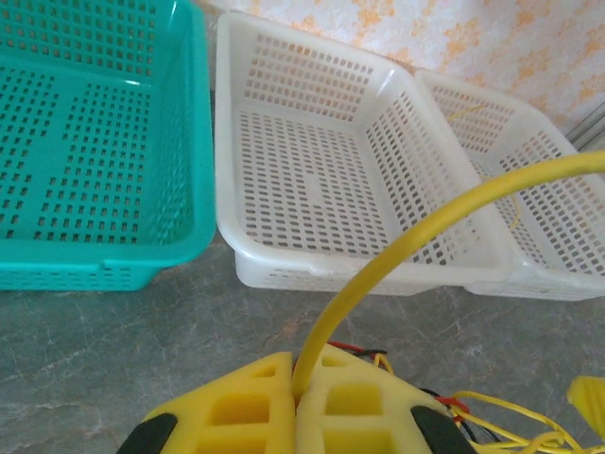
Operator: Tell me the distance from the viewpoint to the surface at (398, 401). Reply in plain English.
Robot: In this image, the depth of the surface at (398, 401) is roughly 6.4 cm.
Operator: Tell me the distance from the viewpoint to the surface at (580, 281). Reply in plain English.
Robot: In this image, the depth of the surface at (580, 281) is roughly 34.5 cm.
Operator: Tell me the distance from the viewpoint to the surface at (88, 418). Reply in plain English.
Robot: In this image, the depth of the surface at (88, 418) is roughly 24.0 cm.
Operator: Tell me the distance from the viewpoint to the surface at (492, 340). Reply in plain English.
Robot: In this image, the depth of the surface at (492, 340) is roughly 40.6 cm.
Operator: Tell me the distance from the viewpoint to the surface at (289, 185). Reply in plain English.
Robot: In this image, the depth of the surface at (289, 185) is roughly 43.2 cm.
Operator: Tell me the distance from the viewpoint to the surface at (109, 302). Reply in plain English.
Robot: In this image, the depth of the surface at (109, 302) is roughly 28.9 cm.
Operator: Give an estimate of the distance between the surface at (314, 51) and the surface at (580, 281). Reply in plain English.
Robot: The Euclidean distance from the surface at (314, 51) to the surface at (580, 281) measures 39.0 cm.
